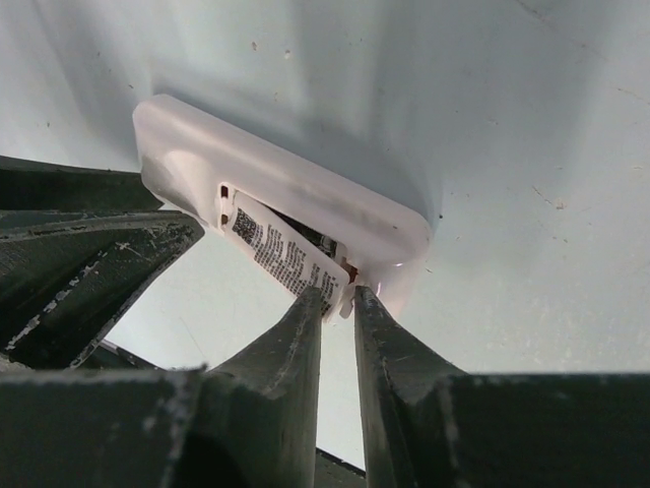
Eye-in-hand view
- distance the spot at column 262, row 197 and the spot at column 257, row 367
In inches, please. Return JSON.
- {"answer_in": 3.3}
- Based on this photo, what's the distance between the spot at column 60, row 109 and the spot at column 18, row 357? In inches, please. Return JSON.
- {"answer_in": 5.8}
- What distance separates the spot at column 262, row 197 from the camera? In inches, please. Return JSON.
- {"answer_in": 6.1}
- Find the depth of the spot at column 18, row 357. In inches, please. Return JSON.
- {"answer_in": 6.0}
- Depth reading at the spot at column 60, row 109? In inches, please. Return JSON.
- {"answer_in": 9.4}
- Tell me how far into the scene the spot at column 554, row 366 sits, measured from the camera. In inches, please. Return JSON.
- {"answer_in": 5.9}
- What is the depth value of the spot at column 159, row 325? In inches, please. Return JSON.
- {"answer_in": 12.2}
